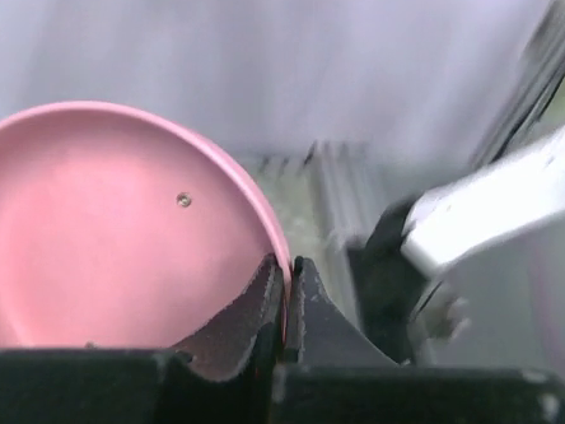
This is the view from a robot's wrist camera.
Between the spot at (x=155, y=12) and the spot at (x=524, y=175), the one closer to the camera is the spot at (x=524, y=175).
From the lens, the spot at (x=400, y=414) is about 3.2 cm away.
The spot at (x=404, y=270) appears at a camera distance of 50.2 cm.
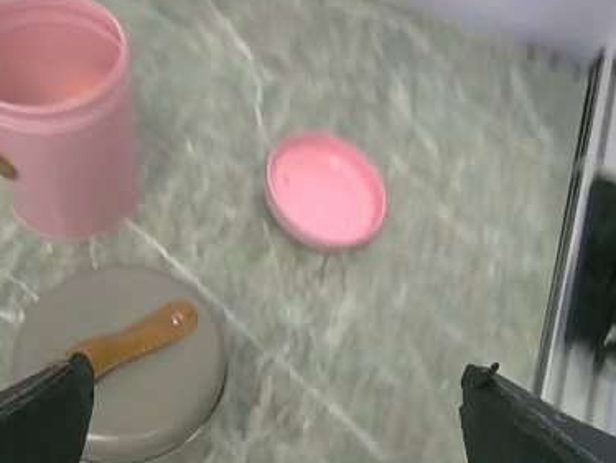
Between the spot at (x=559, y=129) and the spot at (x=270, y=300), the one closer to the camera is the spot at (x=270, y=300).
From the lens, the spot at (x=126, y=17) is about 66.6 cm away.
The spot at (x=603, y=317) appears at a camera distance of 57.5 cm.
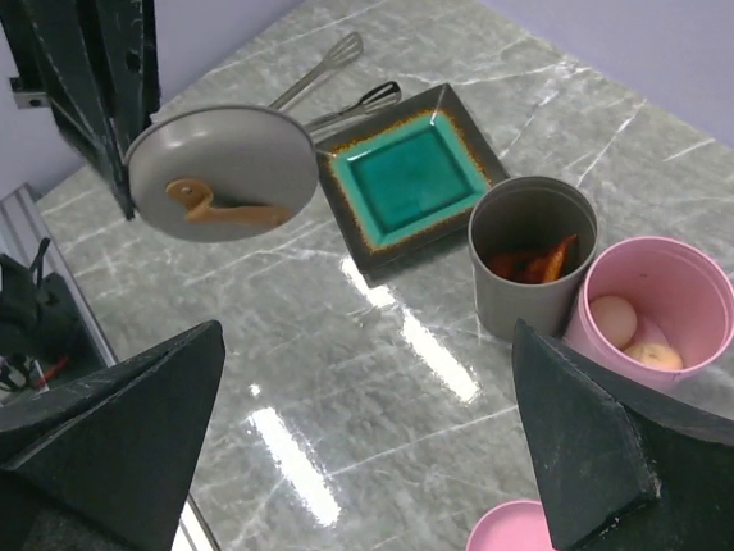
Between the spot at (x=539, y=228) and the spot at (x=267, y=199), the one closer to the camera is the spot at (x=267, y=199).
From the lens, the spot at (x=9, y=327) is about 54.9 cm away.
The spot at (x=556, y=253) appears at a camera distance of 46.8 cm.
